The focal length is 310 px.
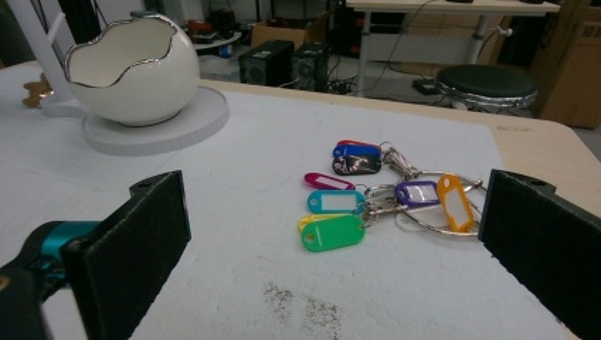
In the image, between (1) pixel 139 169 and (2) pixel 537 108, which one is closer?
(1) pixel 139 169

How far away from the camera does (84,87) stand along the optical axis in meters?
0.289

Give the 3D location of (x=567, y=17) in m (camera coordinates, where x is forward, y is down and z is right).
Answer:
(1.686, -0.836, 1.469)

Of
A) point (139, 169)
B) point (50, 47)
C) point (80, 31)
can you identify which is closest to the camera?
point (139, 169)

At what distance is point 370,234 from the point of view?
23.1cm

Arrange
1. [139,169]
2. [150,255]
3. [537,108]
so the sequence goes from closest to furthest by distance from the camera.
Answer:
[150,255]
[139,169]
[537,108]

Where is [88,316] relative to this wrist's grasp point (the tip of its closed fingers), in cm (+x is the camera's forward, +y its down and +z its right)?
(-5.7, 2.0, -4.7)

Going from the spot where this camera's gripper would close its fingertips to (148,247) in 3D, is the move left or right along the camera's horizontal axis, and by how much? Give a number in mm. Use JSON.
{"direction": "left", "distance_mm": 45}

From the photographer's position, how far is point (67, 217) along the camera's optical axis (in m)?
0.247

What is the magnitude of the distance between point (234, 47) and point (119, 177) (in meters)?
2.943

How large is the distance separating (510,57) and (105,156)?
2592 millimetres

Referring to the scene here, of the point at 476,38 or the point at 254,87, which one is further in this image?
the point at 476,38

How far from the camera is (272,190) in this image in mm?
273

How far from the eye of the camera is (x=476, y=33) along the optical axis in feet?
5.228

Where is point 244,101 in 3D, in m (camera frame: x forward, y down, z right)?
(0.432, -0.096, -0.078)

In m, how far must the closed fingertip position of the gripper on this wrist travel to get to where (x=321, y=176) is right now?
0.168

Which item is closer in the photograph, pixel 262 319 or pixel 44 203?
pixel 262 319

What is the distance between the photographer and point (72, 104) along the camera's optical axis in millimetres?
395

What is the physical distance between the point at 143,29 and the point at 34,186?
200mm

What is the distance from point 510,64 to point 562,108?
0.619 meters

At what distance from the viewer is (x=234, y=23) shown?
9.417ft

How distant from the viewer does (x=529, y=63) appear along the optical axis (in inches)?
82.99

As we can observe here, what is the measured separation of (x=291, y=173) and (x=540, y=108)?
6.782 feet

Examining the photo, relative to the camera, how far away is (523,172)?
32.3cm

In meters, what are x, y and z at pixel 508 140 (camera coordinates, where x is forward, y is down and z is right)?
(0.377, -0.035, 0.256)

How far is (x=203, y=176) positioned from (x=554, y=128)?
0.445m

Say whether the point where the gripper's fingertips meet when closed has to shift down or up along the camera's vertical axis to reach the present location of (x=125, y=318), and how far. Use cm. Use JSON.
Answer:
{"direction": "down", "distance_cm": 2.4}
